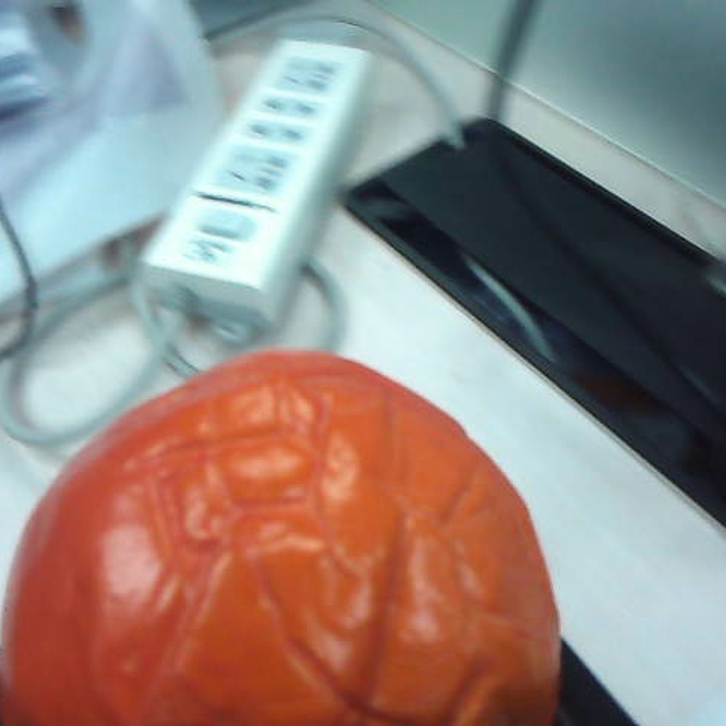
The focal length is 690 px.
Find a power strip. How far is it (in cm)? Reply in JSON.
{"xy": [227, 256], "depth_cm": 29.5}
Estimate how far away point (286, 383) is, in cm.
8.5
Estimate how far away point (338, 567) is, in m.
0.069
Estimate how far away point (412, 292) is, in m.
0.336
